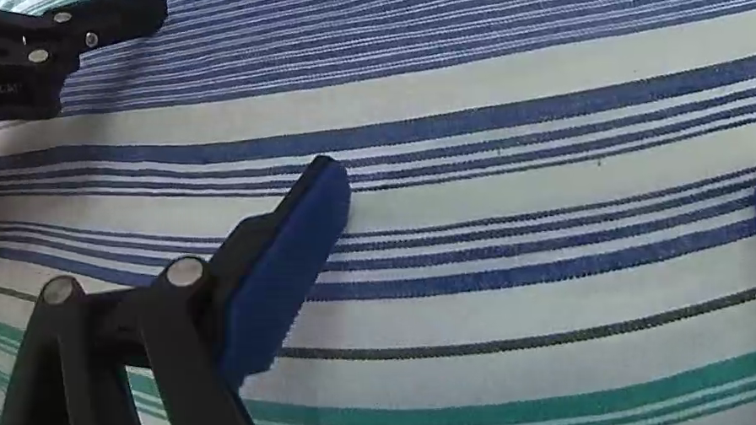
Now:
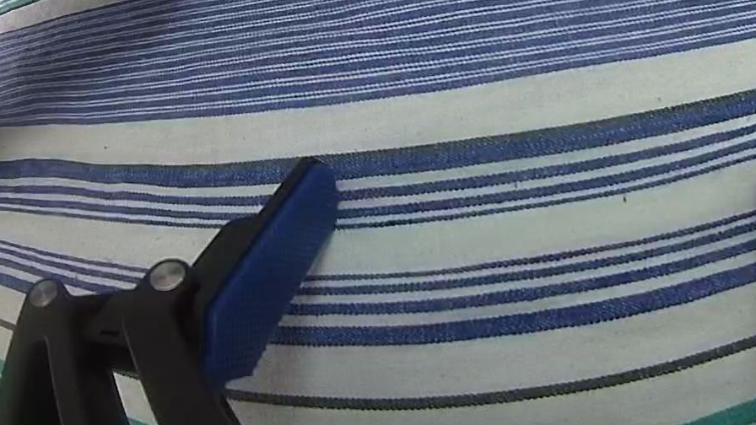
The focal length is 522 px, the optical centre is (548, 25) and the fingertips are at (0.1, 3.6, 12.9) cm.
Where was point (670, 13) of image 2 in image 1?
out of view
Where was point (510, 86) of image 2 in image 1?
[496, 63]
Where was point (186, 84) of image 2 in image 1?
[204, 73]
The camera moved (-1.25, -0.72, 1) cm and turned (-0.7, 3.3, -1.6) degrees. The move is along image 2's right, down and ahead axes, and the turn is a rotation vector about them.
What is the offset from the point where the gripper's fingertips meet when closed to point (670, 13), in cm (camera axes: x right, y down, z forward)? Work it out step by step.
Match in image 1: out of view, so can't triangulate
Depth ~ 14.0 cm
Right of the camera = (x - centre x) * depth / focal length = (670 - 548) * 14.0 / 522 = 3.3 cm
Down from the camera = (y - centre y) * depth / focal length = (13 - 25) * 14.0 / 522 = -0.3 cm
Offset = (right, down, depth) - fingertips = (3.3, -0.3, 14.0) - (0.1, 3.6, 12.9) = (3.2, -3.9, 1.1) cm
Is that point where the fingertips would close? no
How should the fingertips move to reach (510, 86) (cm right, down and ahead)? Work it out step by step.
Match in image 1: (496, 63)
Lens distortion: small
Corrected for the turn = (496, 63) rotated by (0.7, -3.3, 1.6) degrees = (465, 55)
Disparity in x = 465 - 510 = -45 px
Pixels from centre = 465 - 548 = -83 px
Depth = (focal length * move right - pixels from centre * move ahead) / disparity = (522 * (-1.25) - (-83) * 1) / (-45) = (-652.5 - (-83)) / (-45) = -569.5 / (-45) = 12.7 cm
Right of the camera = (x - centre x) * depth / focal length = (510 - 548) * 12.7 / 522 = -0.9 cm
Down from the camera = (y - centre y) * depth / focal length = (86 - 25) * 12.7 / 522 = 1.5 cm
Offset = (right, down, depth) - fingertips = (-0.9, 1.5, 12.7) - (0.1, 3.6, 12.9) = (-1.0, -2.1, -0.2) cm
Is that point where the fingertips would close? no
